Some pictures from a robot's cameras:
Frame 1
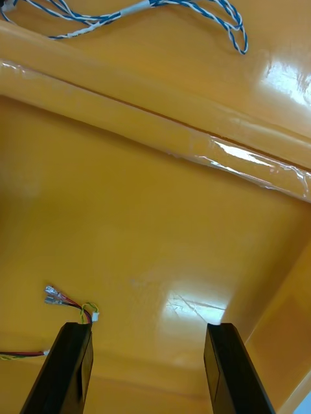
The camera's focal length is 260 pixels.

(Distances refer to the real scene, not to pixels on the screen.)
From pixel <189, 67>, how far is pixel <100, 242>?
155 mm
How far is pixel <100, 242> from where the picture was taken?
226 mm
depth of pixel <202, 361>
285 mm
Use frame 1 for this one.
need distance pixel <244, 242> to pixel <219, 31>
168 mm
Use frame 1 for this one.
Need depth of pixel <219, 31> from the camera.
171 mm
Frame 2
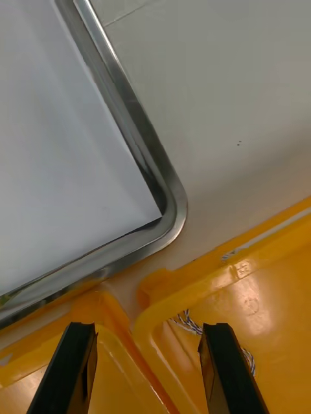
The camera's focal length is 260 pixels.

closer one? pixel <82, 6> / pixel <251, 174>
pixel <82, 6>
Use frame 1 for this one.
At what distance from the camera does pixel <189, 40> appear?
172 mm
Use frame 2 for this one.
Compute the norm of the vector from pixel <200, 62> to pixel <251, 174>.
112 mm
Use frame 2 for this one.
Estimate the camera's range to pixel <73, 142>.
224 mm
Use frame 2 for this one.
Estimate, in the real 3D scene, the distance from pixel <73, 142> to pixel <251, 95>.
168 mm
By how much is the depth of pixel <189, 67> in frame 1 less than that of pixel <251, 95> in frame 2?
55 mm
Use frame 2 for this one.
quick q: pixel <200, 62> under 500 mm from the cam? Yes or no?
yes
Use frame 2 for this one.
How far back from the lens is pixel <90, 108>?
220 mm
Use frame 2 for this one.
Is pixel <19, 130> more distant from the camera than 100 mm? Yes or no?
yes
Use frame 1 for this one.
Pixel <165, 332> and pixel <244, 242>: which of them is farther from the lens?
pixel <165, 332>
